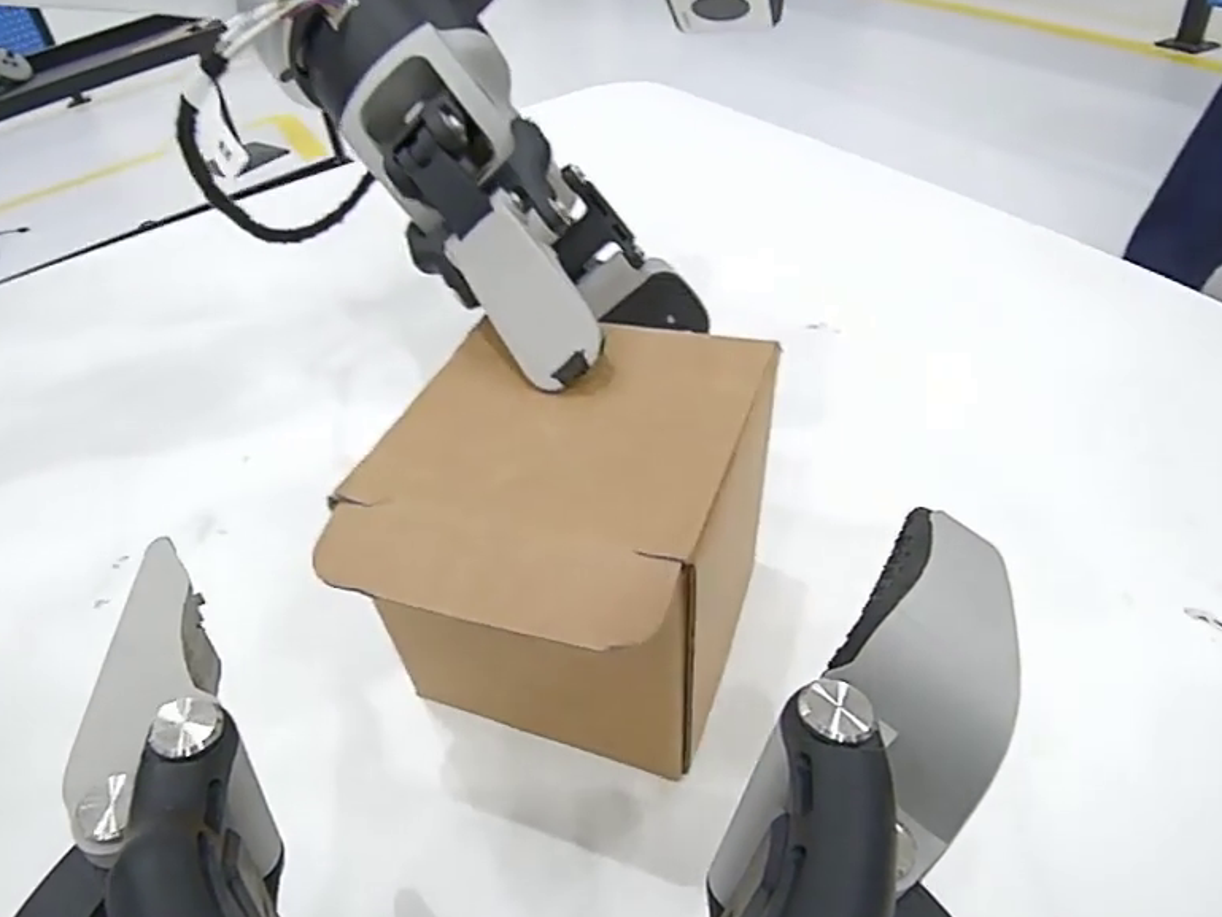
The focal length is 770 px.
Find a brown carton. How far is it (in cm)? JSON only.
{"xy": [552, 563], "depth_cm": 15.9}
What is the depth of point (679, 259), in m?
0.381
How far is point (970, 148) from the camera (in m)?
1.854
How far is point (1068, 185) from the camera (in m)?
1.668
